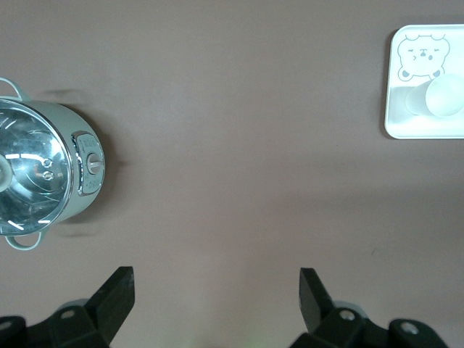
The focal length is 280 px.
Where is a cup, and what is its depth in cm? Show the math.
Position in the image: (438, 97)
Edges: (434, 78), (434, 115)
Size in pixels = 115 - 78 = 37 px
Real size: about 6.4 cm
Depth = focal length * real size / size in pixels = 280 * 6.4 / 37 = 48.4 cm
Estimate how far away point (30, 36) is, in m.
0.575
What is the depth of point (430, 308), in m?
0.653
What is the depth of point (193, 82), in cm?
58.3
